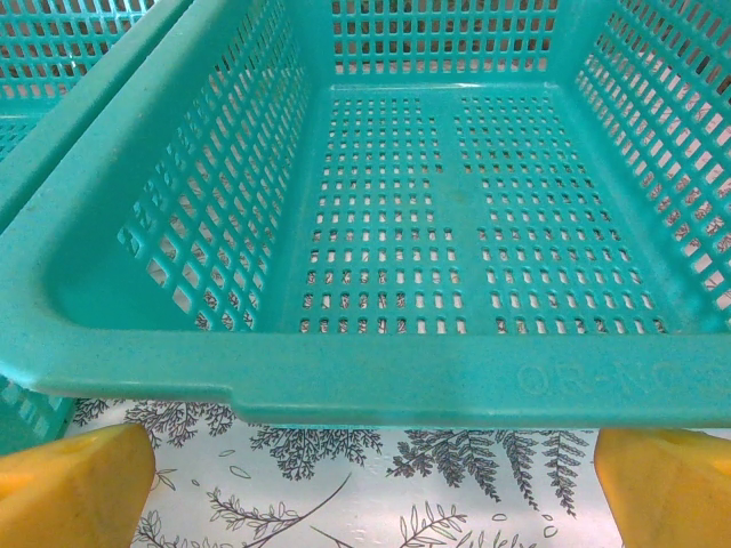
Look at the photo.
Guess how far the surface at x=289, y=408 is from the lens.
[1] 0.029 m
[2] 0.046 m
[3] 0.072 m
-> [3]
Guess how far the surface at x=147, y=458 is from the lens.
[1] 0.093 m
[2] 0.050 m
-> [1]
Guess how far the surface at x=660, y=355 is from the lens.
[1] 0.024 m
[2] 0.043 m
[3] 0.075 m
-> [3]
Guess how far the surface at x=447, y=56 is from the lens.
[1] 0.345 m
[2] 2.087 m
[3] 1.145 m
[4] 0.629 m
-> [1]
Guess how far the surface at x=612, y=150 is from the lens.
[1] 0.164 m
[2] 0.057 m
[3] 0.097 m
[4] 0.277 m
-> [4]
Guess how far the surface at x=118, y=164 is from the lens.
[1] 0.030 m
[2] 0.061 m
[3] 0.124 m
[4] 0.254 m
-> [3]
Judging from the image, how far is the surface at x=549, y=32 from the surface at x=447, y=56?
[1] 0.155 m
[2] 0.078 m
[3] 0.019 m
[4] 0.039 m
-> [2]
